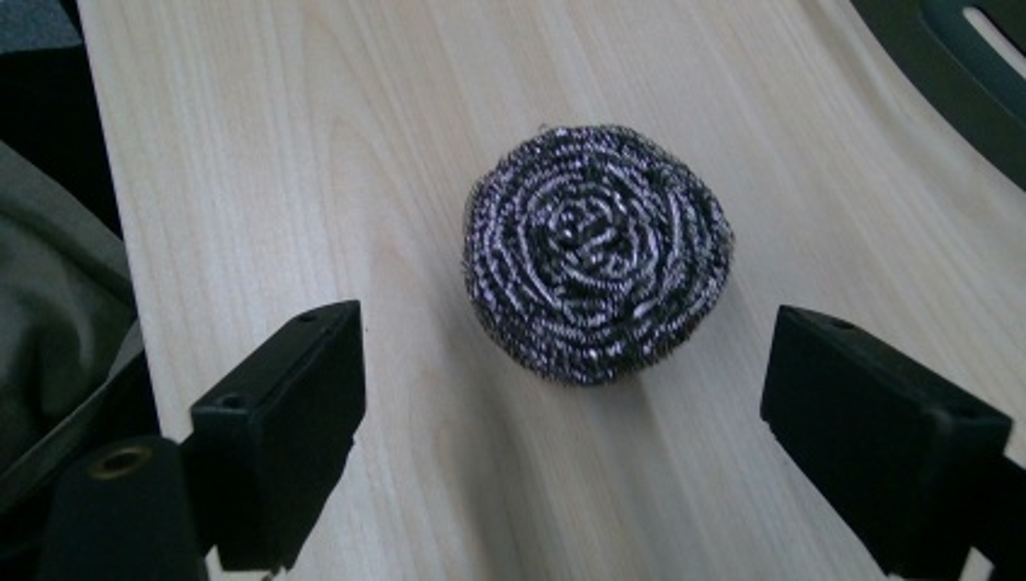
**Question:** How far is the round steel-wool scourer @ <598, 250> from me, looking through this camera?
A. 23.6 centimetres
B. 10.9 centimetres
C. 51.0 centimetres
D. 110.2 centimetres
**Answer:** B. 10.9 centimetres

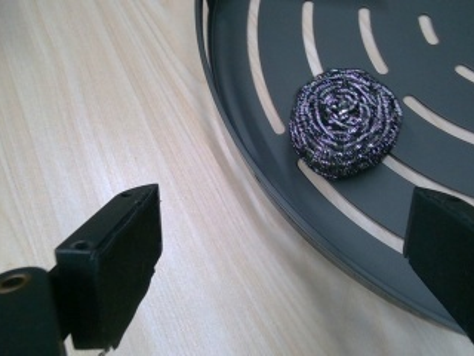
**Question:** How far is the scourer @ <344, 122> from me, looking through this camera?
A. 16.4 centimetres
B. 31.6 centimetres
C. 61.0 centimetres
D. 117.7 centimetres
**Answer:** A. 16.4 centimetres

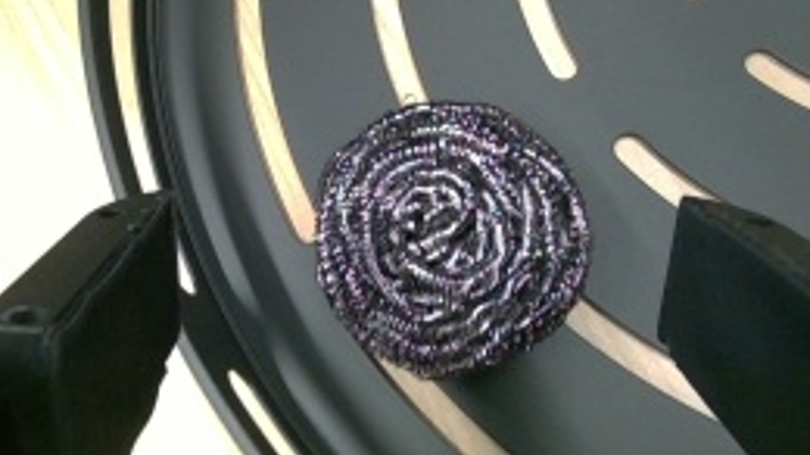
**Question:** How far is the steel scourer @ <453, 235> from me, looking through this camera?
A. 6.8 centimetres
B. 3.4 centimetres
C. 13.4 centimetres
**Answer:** C. 13.4 centimetres

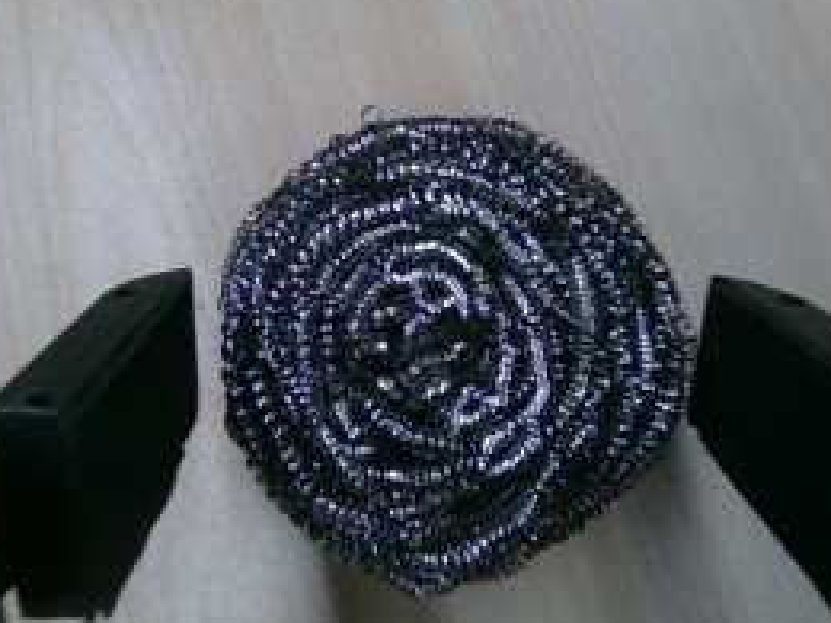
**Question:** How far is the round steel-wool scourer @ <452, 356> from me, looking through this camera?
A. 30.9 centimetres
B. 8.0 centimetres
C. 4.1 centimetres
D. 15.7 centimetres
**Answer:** B. 8.0 centimetres

